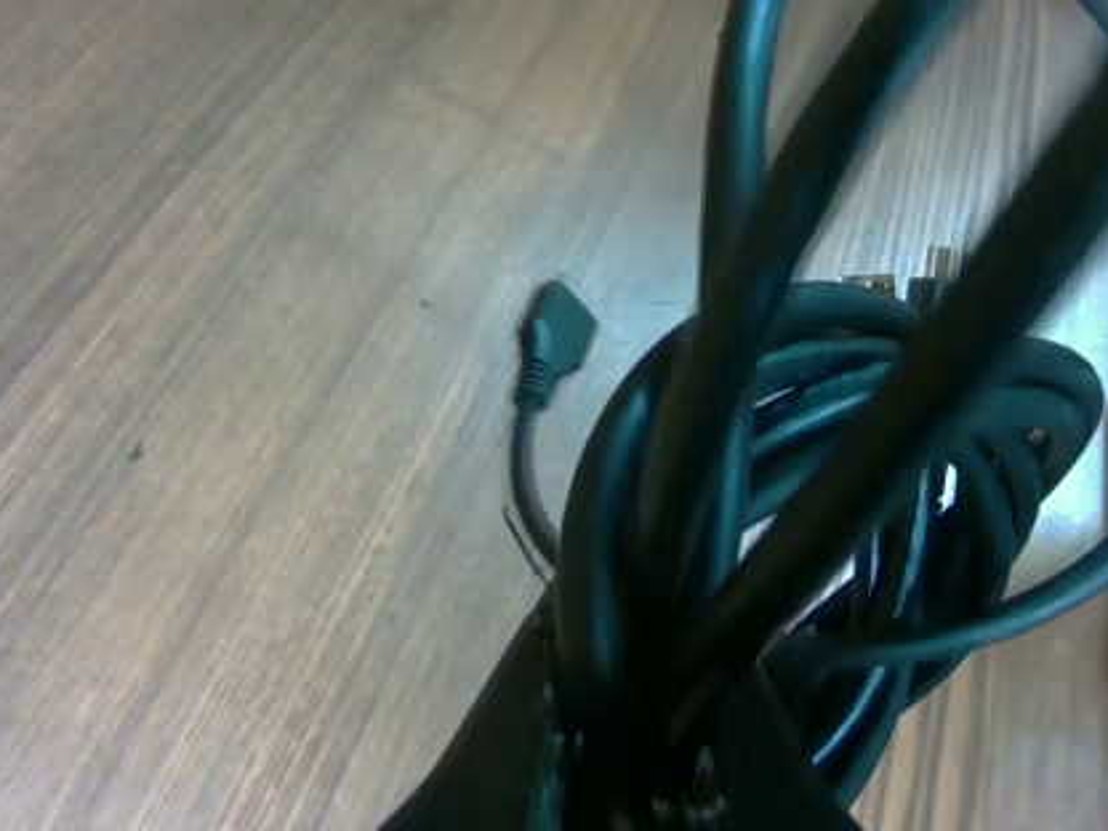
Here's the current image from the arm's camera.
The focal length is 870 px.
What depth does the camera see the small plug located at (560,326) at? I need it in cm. 39.6 cm.
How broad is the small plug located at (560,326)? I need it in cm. 3.0 cm.
